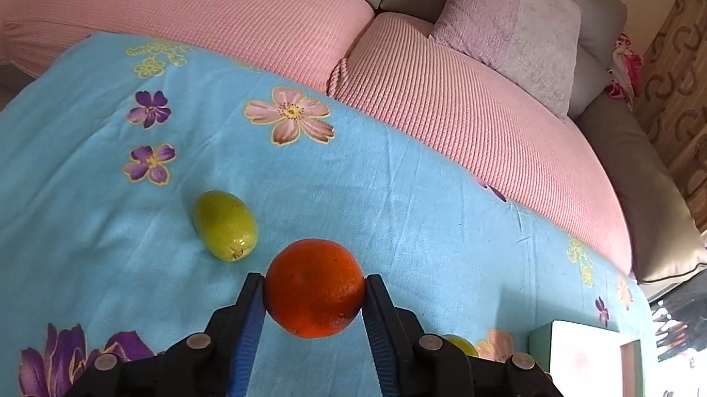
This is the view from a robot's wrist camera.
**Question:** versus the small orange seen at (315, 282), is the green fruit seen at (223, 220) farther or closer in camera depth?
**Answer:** farther

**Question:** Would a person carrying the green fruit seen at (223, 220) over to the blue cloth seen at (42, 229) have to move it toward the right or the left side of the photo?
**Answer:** left

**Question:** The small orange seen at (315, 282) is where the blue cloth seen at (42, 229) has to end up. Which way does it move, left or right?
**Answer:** right

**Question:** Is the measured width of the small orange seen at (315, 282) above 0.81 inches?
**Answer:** Yes

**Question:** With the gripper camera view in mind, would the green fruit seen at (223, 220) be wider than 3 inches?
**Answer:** No

